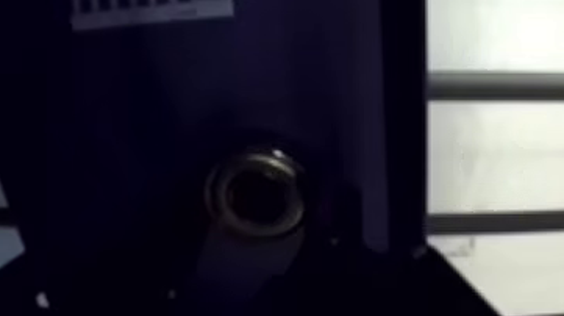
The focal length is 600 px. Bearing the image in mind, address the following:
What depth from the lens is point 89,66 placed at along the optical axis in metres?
0.173

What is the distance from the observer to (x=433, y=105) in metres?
0.175

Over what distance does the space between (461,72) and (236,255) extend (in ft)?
0.310

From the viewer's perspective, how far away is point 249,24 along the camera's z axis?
0.162 meters

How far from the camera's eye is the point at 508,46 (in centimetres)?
16.2

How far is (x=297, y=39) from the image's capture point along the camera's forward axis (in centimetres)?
16.2

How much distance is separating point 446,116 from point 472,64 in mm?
18

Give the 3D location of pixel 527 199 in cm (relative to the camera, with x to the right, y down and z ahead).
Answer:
(8.1, 1.4, 18.7)

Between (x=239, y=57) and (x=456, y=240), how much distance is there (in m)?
0.097

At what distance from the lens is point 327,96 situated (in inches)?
6.66

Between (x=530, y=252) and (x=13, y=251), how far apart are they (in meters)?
0.199

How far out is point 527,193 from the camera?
0.608ft

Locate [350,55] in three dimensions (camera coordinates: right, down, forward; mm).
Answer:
(19, -28, 163)

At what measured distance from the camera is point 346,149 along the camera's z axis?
0.579 ft

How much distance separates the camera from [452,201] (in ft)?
0.622

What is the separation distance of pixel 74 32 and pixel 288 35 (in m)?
0.064

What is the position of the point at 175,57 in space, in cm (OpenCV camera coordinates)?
(-3.1, -2.8, 16.9)

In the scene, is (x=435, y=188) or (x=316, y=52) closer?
(x=316, y=52)

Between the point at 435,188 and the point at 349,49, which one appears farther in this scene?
the point at 435,188

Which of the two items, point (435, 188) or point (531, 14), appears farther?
point (435, 188)
